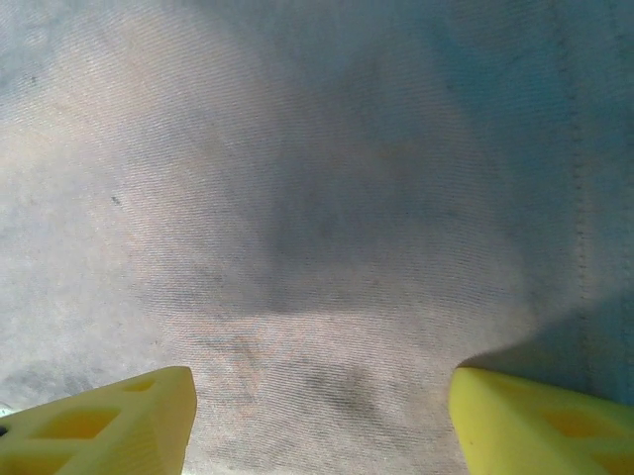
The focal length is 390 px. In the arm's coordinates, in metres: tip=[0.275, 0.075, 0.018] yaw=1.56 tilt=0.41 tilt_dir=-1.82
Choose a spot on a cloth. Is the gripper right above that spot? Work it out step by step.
Cloth: pixel (318, 203)
Going straight down, the gripper lands at: (337, 362)
Gap right in the image ≈ -0.004 m
Gap up in the image ≈ 0.043 m
Image right, in the arm's axes = (cos(yaw), sin(yaw)) = (cos(1.56), sin(1.56)) = (0.011, 1.000)
Image up, in the arm's axes = (-sin(yaw), cos(yaw)) = (-1.000, 0.011)
Move = gap right × image right + gap up × image up = -0.004 × (0.011, 1.000) + 0.043 × (-1.000, 0.011) = (-0.043, -0.004) m
Goal = tip + move = (0.275, 0.075) + (-0.043, -0.004) = (0.232, 0.071) m
Distance to move = √((-0.043)² + (-0.004)²) = 0.043 m
Lined up (within 0.02 m)? 0.043 ≥ 0.02, so no
